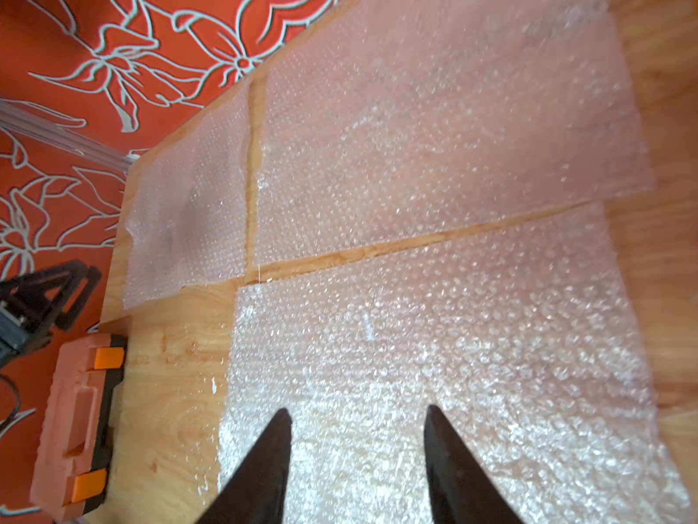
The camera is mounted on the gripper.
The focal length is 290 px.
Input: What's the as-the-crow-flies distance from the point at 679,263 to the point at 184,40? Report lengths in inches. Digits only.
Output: 26.6
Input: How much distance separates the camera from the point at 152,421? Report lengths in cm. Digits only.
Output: 48.7
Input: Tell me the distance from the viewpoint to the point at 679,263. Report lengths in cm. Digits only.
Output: 16.7
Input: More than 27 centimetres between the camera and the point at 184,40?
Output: yes
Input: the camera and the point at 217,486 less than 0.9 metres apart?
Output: yes
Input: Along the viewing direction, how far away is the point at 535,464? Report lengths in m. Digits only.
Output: 0.189
